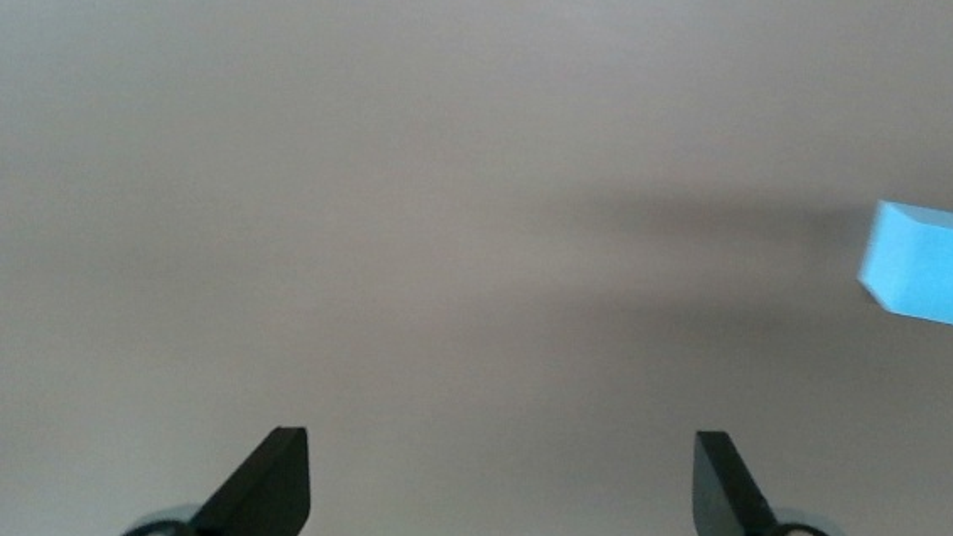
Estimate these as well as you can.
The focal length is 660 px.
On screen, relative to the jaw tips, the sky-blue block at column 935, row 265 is higher.
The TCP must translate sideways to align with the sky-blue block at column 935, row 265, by 0.244 m to the right.
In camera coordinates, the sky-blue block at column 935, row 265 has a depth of 0.390 m.
